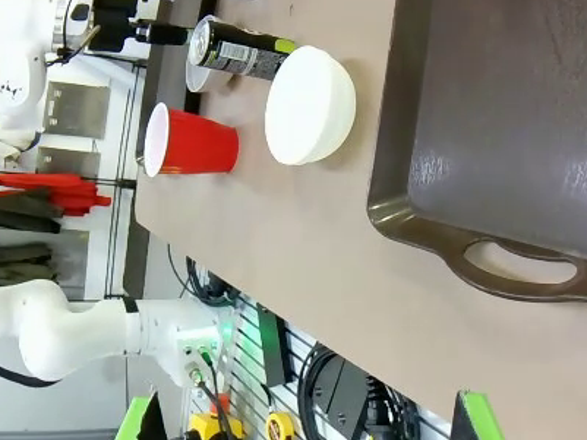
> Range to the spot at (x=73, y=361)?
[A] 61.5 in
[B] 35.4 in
B
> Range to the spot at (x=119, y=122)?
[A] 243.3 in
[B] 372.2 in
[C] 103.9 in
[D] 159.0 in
D
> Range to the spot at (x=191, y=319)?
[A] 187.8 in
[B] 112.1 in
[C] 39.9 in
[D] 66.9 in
C
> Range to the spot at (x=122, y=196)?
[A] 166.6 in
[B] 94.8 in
A
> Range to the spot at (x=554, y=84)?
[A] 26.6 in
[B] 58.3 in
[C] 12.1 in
C
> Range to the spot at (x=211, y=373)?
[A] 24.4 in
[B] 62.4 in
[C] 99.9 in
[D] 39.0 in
D
